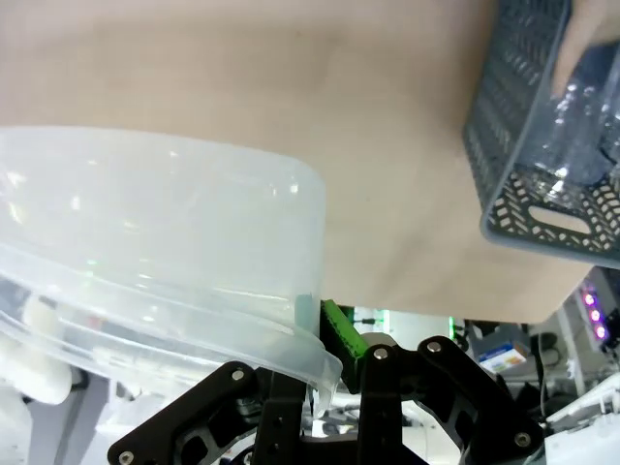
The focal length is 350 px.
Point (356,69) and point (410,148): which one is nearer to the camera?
point (356,69)
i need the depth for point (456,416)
9.1 cm
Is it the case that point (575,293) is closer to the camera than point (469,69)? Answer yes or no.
no
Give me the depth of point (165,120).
34.0 cm
